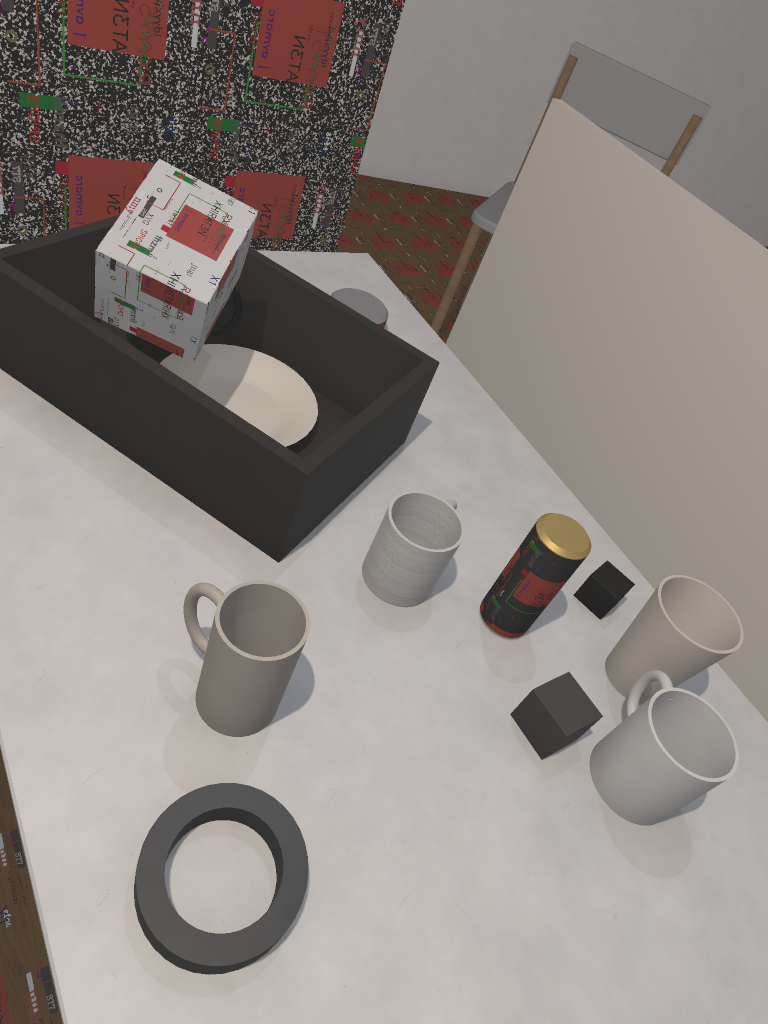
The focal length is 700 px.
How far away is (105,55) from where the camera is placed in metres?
0.872

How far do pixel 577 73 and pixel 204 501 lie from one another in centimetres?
191.8

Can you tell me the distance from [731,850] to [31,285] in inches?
31.55

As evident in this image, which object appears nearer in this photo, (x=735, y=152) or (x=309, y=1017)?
(x=309, y=1017)

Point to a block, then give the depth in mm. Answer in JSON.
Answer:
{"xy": [555, 715], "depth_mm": 588}

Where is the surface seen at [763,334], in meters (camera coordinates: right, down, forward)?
(0.498, -0.233, 0.918)

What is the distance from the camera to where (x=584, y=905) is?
21.04 inches

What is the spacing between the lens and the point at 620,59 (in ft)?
10.088

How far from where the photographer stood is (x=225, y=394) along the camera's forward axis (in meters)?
0.798

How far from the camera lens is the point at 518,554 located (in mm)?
638

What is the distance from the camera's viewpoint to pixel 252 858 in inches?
19.11

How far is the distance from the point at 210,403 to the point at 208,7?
2.024ft

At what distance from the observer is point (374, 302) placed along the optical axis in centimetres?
98.7

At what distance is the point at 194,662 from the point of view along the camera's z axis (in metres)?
0.571

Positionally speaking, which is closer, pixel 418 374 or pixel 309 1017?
pixel 309 1017

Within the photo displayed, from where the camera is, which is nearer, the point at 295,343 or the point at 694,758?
the point at 694,758

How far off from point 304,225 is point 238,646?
869mm

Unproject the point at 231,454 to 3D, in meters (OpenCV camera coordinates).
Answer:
(-0.135, -0.051, 0.619)
